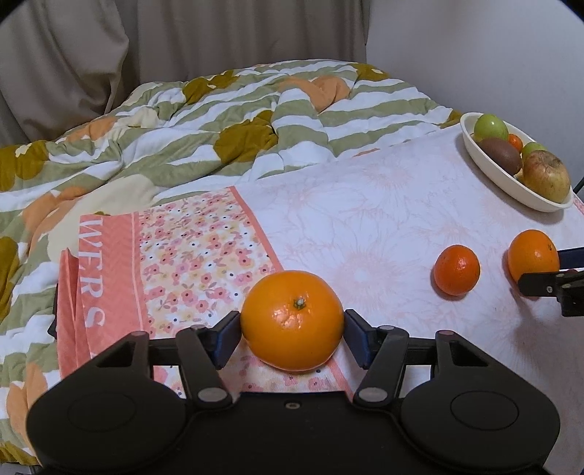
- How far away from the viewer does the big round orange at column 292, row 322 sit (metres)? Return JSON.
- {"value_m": 0.129}
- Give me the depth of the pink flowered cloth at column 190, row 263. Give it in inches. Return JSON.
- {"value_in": 8.2}
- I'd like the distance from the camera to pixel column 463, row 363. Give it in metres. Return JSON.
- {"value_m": 0.081}
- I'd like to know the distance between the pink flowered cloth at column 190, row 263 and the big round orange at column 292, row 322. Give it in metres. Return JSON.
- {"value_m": 0.117}
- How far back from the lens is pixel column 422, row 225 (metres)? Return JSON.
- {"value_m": 0.225}
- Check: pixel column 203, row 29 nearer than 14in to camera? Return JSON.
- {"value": false}
